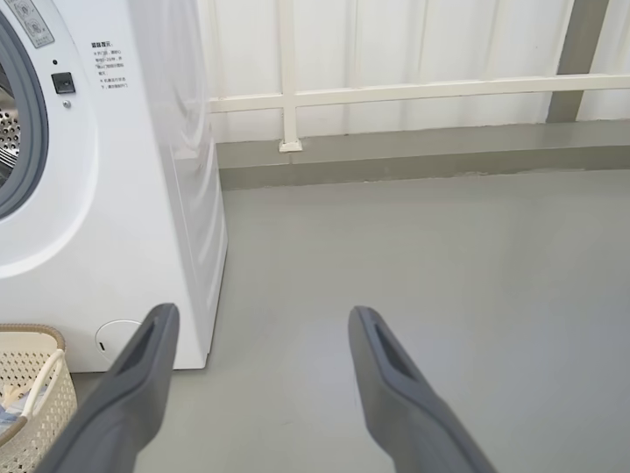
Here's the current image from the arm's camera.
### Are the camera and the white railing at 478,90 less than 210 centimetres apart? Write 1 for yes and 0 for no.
1

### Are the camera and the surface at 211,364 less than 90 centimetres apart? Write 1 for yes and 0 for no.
1

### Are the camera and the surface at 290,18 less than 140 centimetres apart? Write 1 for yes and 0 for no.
1

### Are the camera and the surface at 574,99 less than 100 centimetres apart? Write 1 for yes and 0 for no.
0

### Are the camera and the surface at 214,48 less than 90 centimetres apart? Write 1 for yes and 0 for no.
0

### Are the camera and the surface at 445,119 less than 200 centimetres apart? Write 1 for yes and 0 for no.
1

